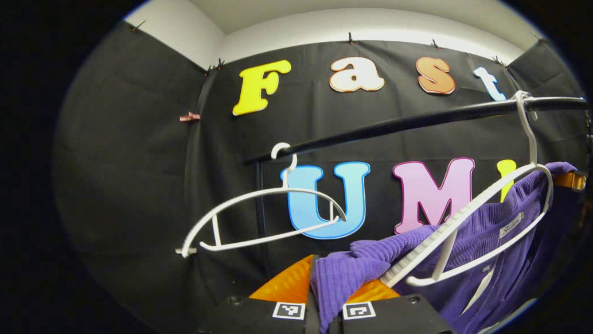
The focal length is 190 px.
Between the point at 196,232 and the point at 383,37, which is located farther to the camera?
the point at 383,37

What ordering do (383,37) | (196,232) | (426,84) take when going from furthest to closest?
(383,37) > (426,84) > (196,232)

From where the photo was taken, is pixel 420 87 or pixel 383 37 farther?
pixel 383 37

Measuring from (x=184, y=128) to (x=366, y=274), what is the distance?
3.422 ft

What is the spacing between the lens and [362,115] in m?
0.626

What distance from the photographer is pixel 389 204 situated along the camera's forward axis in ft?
1.798

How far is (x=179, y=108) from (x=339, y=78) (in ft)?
2.729

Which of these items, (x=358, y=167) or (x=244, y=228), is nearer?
(x=358, y=167)

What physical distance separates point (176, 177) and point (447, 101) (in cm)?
129.1

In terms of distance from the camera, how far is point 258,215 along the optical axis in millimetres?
421

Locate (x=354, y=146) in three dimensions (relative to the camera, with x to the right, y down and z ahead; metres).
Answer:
(0.203, -0.084, 0.616)

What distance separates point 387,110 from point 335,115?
20.6 centimetres

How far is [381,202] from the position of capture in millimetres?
557

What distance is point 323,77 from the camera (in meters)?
0.701

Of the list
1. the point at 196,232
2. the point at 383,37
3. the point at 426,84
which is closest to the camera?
the point at 196,232

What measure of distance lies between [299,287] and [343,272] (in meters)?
0.028

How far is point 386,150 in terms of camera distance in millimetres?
577

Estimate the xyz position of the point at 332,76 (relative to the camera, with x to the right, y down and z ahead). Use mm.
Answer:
(143, -443, 690)

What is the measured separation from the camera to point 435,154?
0.517 m

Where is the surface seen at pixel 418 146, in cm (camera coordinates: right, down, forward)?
(43.1, -8.7, 54.1)

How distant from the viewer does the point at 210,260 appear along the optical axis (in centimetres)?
73.9

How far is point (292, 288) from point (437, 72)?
3.179 ft

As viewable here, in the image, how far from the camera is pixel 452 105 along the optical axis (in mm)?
512
